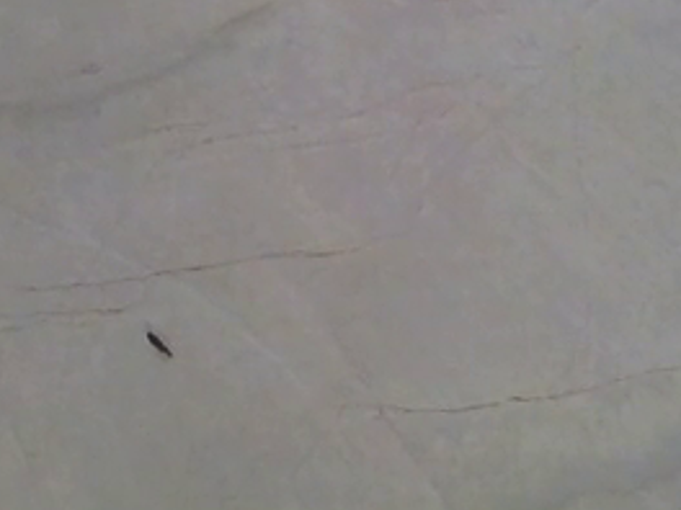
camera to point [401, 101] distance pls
0.220 m
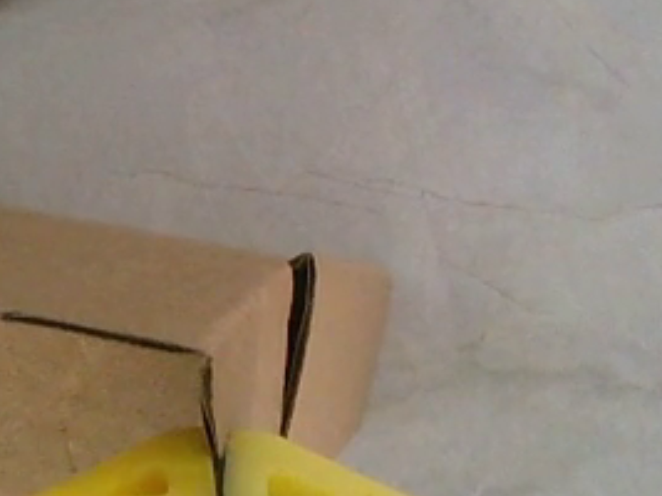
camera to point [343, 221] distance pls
0.259 m
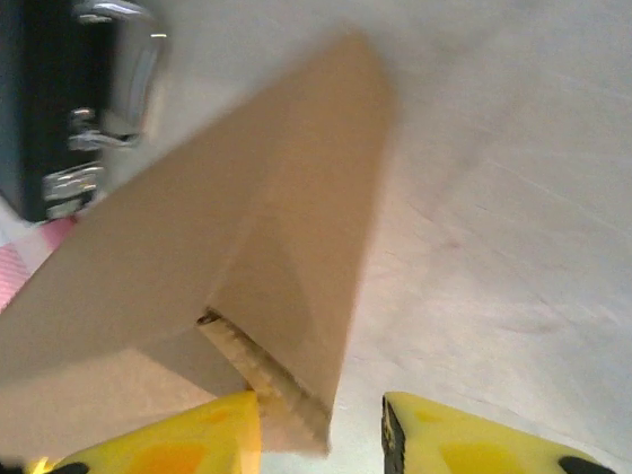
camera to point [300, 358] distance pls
0.088 m
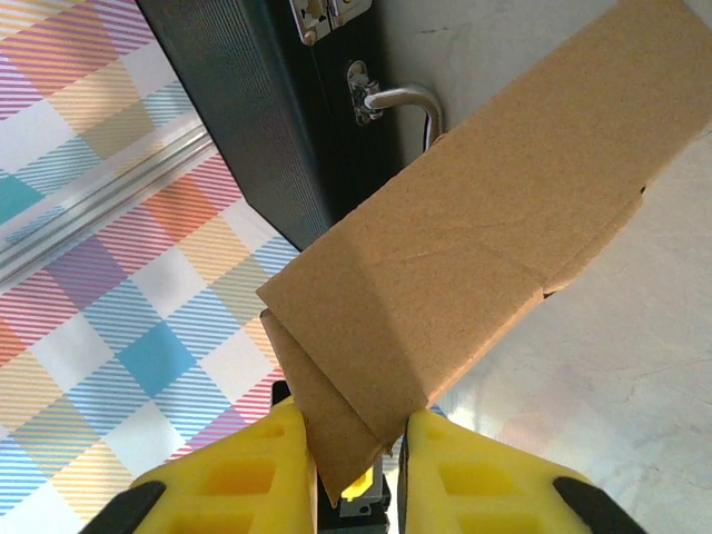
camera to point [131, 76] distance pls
0.506 m
